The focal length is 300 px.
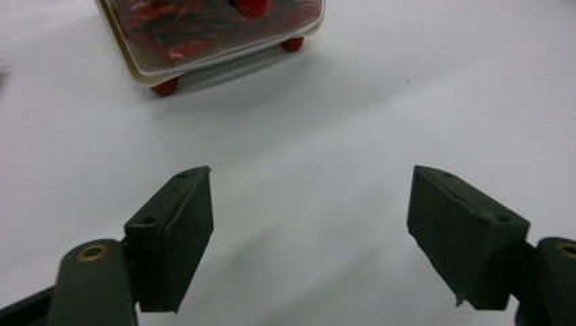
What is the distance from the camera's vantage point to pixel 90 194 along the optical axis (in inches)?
5.28

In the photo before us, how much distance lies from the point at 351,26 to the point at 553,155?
0.529 feet

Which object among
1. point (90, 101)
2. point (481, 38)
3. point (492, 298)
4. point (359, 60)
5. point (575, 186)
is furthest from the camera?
point (481, 38)

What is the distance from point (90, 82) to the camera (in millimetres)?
189

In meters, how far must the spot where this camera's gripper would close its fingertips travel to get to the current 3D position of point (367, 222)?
0.034

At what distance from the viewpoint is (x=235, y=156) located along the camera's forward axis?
14.9 cm

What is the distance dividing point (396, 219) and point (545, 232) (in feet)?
0.205

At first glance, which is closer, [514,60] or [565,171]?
[565,171]

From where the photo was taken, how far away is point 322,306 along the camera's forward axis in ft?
0.344

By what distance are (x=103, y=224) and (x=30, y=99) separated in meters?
0.114

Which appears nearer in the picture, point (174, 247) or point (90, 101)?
point (174, 247)

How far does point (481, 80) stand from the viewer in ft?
0.627

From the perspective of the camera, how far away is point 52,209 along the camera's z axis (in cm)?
12.9

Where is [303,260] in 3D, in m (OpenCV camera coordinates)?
(0.007, 0.038, 0.116)

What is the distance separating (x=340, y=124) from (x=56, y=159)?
0.488 feet

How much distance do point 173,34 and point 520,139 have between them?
19.1 cm

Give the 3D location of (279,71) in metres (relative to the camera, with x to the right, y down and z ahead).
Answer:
(-0.005, -0.061, 0.196)

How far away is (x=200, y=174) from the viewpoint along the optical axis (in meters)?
0.092

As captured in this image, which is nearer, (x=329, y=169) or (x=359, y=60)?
(x=329, y=169)

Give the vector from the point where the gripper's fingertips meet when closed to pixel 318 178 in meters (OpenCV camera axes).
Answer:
(0.005, 0.001, 0.028)

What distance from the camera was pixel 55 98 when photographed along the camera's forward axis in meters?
0.178

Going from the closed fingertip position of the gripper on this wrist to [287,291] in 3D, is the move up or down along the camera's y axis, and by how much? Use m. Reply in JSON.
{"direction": "down", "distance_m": 0.041}

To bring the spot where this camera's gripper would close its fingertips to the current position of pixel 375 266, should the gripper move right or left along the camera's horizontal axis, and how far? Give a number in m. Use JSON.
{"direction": "right", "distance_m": 0.024}

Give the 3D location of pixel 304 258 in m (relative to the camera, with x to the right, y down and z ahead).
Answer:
(0.007, 0.038, 0.116)

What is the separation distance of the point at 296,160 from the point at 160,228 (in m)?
0.090

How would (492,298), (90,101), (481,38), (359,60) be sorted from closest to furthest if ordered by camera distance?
(492,298) < (90,101) < (359,60) < (481,38)

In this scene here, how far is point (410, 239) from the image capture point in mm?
121
